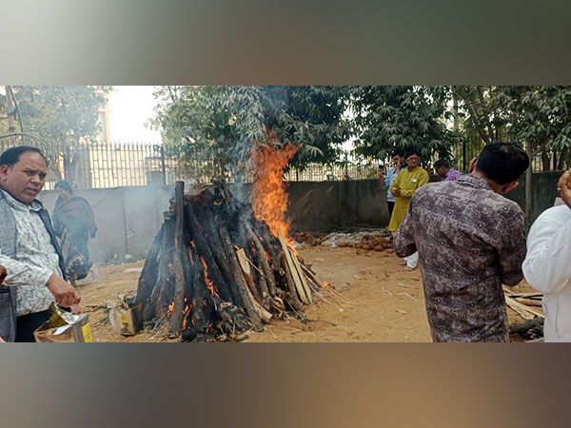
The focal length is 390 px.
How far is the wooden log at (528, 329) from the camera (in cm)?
251.8
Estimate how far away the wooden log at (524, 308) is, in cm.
263.5
